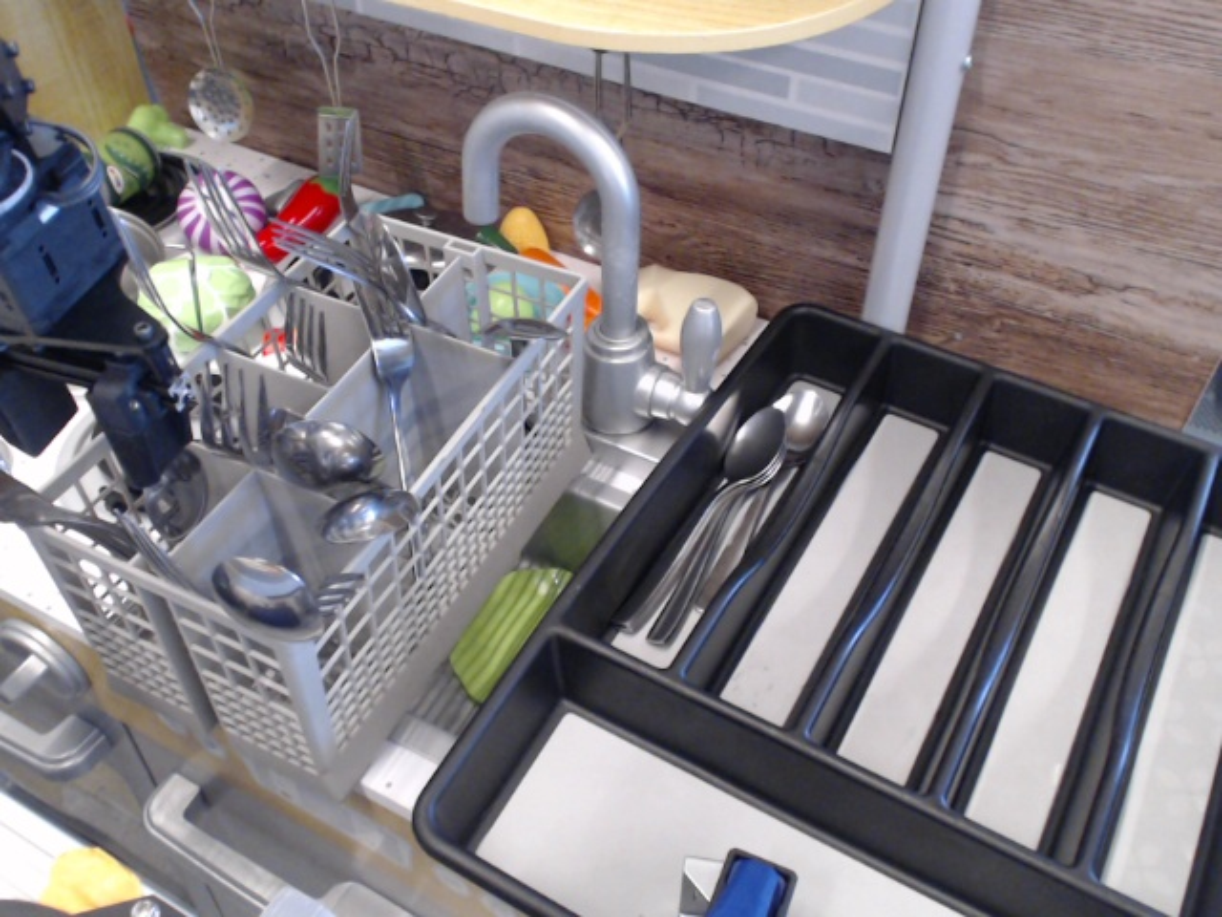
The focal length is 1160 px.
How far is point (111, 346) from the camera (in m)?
0.35
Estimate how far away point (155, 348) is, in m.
0.35
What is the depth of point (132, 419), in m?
0.37
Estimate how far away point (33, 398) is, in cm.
40.7
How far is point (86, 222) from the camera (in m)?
0.36
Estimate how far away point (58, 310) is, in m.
0.36
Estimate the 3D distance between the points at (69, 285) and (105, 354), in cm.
2.4
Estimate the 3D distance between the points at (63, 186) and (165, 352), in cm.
5.7
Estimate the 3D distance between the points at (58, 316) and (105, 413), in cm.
3.3
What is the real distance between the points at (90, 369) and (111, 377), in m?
0.01
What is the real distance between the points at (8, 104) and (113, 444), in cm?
10.9
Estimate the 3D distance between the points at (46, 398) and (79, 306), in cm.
6.7
